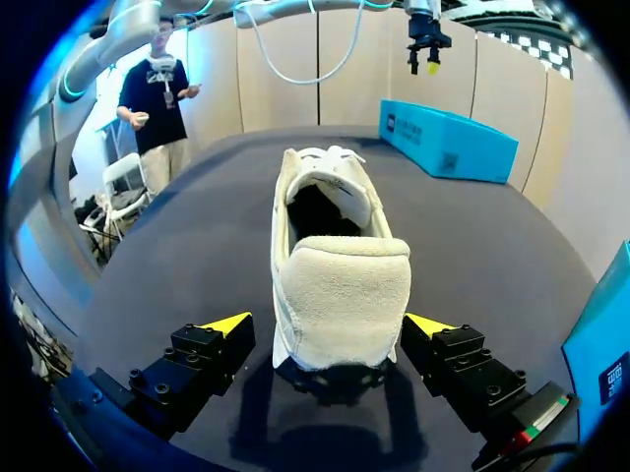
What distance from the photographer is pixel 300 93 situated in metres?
1.31

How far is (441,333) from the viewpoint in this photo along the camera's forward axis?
2.91 inches

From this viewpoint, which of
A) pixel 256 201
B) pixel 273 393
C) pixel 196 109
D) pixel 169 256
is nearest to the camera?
pixel 273 393

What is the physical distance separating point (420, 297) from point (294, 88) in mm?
1715

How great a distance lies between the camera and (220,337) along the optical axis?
7.7cm

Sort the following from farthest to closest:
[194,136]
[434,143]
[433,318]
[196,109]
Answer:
[194,136]
[196,109]
[434,143]
[433,318]

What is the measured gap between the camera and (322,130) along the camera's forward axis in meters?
0.71

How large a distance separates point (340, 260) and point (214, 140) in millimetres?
2166

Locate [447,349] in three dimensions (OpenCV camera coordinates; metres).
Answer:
(0.046, 0.042, 0.063)

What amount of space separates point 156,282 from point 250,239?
0.461 feet

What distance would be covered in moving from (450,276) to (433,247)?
0.05 meters

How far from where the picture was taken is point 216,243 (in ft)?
0.79

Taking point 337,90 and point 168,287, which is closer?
point 168,287

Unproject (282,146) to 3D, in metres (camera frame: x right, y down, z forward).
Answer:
(-0.138, -0.283, 0.555)

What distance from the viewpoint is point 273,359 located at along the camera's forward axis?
0.14 metres

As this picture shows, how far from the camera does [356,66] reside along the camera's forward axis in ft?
3.92

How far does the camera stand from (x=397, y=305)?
0.213 feet

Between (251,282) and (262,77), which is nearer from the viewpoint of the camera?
(251,282)

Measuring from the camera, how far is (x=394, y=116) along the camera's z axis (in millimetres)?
512

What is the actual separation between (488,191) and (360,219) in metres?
0.44

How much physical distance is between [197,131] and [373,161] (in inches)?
76.55

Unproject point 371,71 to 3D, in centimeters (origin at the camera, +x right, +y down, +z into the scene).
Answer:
(34.9, -139.6, 124.4)

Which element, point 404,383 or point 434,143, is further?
point 434,143
